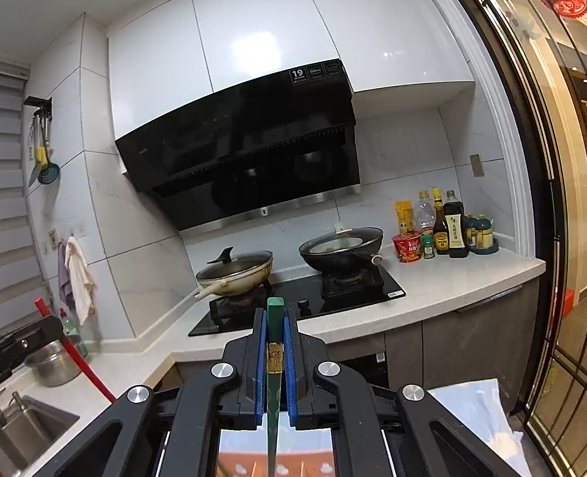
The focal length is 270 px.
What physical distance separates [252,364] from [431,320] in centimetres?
77.5

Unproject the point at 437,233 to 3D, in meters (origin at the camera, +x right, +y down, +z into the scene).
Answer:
(0.613, -0.027, 1.042)

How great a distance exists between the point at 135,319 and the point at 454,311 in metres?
1.063

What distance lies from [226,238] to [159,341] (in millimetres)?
606

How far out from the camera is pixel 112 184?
853 mm

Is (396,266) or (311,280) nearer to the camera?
(396,266)

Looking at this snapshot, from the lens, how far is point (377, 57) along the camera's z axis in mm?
768

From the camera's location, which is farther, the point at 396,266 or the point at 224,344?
the point at 396,266

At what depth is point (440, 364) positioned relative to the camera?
72.4 centimetres

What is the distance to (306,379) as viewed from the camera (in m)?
0.073

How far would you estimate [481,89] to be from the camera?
722mm

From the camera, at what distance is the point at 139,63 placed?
826mm

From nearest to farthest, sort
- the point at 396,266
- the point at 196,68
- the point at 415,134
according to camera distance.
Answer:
the point at 196,68 → the point at 396,266 → the point at 415,134

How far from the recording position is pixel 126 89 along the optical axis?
33.29 inches

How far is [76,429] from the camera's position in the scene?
1.200 ft

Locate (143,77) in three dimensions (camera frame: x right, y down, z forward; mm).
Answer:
(-591, -663, 835)

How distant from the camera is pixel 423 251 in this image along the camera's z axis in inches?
42.62

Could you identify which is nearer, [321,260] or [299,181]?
[321,260]

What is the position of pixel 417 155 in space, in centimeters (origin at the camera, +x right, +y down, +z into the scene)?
(60.6, -40.6, 118.8)

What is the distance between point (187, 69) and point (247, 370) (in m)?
1.076

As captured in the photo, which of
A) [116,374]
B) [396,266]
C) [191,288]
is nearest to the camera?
[116,374]

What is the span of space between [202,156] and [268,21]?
589 millimetres

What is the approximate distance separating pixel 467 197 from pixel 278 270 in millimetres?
1013
